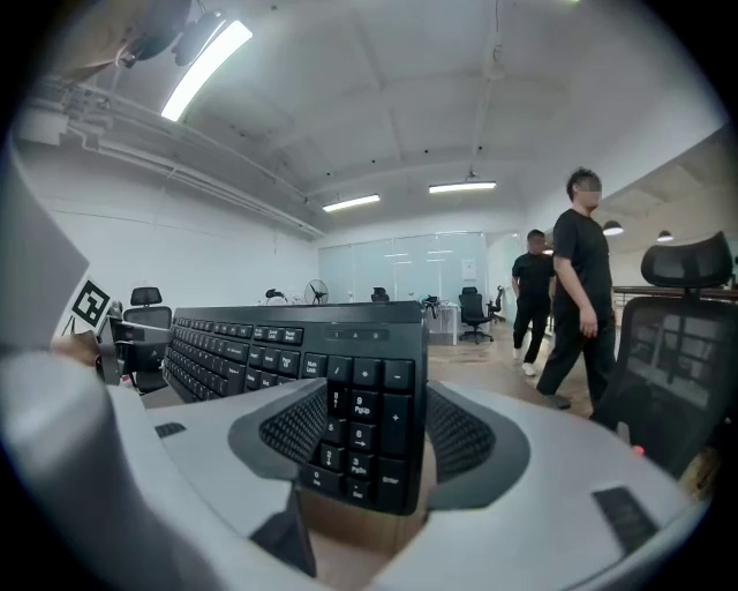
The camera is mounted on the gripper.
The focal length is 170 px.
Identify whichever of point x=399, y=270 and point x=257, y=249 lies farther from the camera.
point x=399, y=270
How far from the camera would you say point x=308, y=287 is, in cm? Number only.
443
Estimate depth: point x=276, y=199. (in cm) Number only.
326
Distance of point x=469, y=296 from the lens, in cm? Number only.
338
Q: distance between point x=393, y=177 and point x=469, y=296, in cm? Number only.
307
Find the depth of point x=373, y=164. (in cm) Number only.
311
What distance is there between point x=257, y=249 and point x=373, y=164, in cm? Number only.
296
